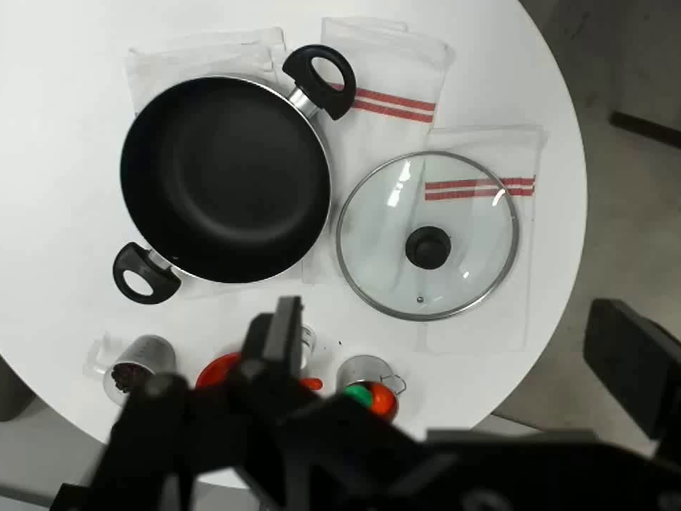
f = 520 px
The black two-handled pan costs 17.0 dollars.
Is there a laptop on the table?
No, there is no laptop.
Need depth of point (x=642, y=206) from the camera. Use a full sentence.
The camera sees point (x=642, y=206) at a depth of 151.1 centimetres.
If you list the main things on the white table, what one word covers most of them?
Kitchenware
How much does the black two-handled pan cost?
The pan costs 17.0 dollars.
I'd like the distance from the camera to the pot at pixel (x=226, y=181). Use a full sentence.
From the look of it, the pot at pixel (x=226, y=181) is 69.8 centimetres from the camera.
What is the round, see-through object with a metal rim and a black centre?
It is a glass lid.
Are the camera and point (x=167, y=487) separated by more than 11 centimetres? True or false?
False.
